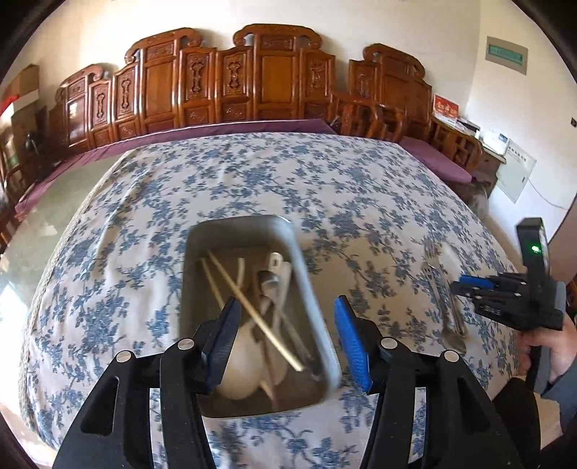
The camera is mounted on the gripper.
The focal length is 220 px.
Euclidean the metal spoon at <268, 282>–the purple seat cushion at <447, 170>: 45.8 inches
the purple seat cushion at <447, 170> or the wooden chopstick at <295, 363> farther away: The purple seat cushion
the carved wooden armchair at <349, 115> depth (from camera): 36.5 inches
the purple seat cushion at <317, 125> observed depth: 43.4 inches
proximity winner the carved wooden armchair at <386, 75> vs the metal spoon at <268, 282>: The metal spoon
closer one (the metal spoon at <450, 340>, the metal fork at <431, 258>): The metal spoon
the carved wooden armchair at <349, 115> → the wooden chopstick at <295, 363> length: 43.4 inches
